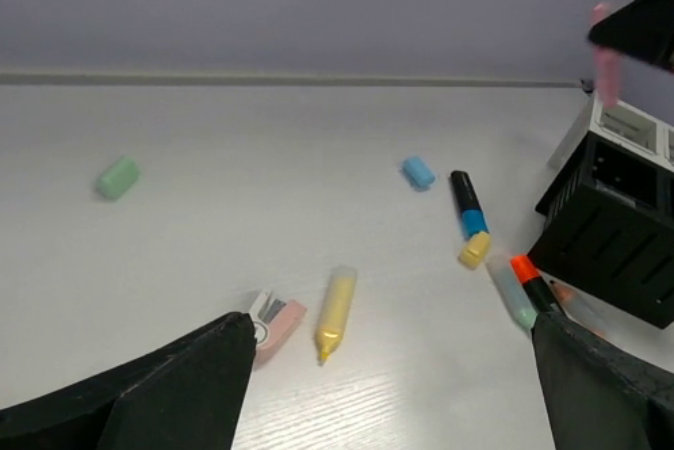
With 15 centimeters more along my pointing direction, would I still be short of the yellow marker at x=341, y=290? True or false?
true
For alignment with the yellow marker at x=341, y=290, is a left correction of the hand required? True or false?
true
